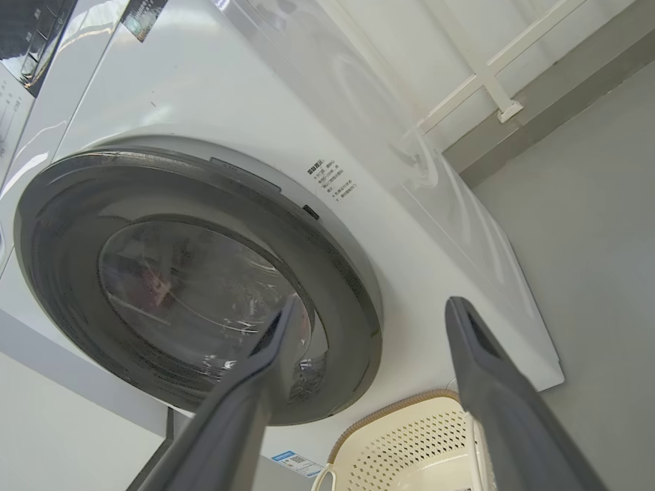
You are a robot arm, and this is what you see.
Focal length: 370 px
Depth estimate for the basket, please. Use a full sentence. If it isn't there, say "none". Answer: The camera's distance to the basket comes out to 0.590 m.
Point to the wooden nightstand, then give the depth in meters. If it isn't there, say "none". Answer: none
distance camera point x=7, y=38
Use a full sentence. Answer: The z-distance from the camera to point x=7, y=38 is 0.357 m.
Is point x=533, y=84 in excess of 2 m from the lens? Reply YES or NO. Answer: NO
